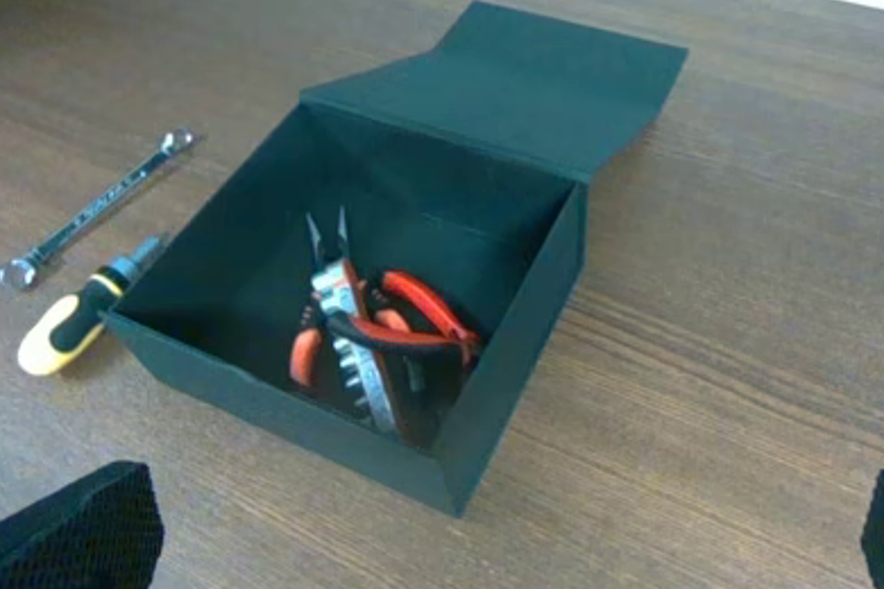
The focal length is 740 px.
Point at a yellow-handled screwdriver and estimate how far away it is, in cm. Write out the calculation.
Position in the image: (66, 329)
Edge pixels: (24, 370), (158, 236)
Apparent span = √((158 − 24)² + (370 − 236)²) = 190 px
Physical span ≈ 11.5 cm
Distance from the camera = focal length × physical span / apparent span = 740 × 11.5 / 190 = 44.8 cm
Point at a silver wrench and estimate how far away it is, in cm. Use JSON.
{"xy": [21, 270], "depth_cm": 49.9}
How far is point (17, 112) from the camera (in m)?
0.610
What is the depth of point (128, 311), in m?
0.397
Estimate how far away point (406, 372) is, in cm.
43.0
